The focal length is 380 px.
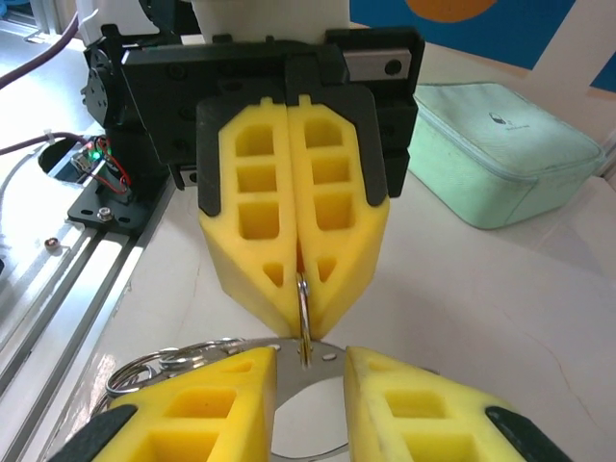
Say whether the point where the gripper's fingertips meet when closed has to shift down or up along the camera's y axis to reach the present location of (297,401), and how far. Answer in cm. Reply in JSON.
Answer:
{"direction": "down", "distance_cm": 9.4}

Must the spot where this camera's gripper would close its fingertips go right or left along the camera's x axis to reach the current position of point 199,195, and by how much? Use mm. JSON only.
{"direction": "left", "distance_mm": 29}

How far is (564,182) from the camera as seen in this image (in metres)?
0.501

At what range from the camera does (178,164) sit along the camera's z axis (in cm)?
14.8

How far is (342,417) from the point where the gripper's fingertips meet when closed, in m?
0.217

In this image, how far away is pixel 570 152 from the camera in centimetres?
50.6

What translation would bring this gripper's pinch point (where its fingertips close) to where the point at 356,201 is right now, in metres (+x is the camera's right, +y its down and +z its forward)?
(0.012, -0.041, 0.005)

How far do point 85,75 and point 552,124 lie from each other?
694 millimetres

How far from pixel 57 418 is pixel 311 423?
0.552 feet

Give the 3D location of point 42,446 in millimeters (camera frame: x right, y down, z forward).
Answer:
(-161, 132, 229)

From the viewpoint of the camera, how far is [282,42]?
126mm

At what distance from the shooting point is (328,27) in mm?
131

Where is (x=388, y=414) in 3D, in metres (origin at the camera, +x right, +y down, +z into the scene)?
(0.014, 0.030, 0.062)

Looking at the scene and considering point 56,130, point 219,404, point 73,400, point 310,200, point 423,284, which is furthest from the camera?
point 56,130

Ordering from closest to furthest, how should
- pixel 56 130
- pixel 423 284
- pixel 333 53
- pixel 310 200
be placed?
pixel 310 200, pixel 333 53, pixel 423 284, pixel 56 130

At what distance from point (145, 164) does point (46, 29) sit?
16.47 inches

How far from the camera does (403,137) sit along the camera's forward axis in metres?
0.148

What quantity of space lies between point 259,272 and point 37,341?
267 millimetres

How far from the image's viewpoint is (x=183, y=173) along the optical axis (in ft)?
0.496

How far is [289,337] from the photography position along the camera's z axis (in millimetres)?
93

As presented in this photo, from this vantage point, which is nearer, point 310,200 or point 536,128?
point 310,200

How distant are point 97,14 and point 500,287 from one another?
465 mm

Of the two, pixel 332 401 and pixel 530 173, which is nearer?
pixel 332 401

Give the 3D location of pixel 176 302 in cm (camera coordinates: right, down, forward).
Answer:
(-10.9, 6.0, 31.8)

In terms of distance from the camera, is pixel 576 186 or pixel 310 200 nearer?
pixel 310 200

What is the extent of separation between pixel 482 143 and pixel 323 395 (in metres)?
0.355

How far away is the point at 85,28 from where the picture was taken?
304 millimetres
